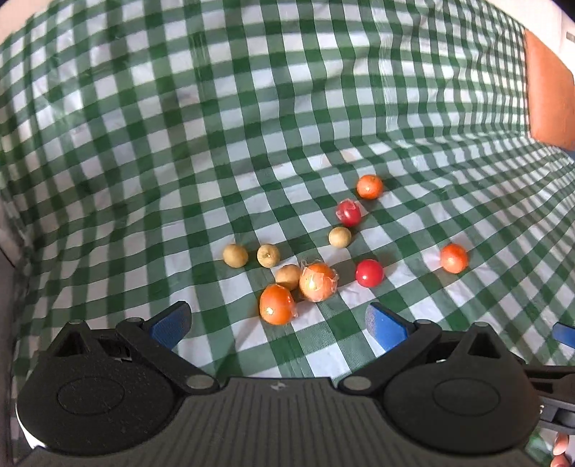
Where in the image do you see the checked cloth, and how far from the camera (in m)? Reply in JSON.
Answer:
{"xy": [252, 126], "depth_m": 0.385}

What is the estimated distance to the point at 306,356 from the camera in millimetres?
224

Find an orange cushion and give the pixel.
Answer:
(548, 104)

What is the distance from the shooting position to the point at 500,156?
441 millimetres

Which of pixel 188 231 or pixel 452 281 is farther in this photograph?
pixel 188 231

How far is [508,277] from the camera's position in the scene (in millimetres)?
254

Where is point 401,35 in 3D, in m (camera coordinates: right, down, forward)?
(0.225, -0.383, 0.353)

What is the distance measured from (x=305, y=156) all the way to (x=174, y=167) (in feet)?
0.675

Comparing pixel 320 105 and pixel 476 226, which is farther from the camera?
pixel 320 105

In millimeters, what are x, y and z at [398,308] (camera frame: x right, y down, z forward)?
(119, 70, 248)

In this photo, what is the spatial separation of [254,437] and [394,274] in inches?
10.50

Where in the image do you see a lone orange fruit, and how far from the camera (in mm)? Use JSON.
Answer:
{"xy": [454, 258], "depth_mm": 264}

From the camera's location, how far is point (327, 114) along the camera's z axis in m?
0.405

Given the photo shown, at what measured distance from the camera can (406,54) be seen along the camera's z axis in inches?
14.97

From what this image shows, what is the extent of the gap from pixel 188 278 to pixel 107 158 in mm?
238

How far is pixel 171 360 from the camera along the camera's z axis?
6.8 cm

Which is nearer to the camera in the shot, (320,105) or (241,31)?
(241,31)

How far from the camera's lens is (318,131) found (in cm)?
41.2

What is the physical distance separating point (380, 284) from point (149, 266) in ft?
0.876

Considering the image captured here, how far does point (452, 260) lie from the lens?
0.867 ft
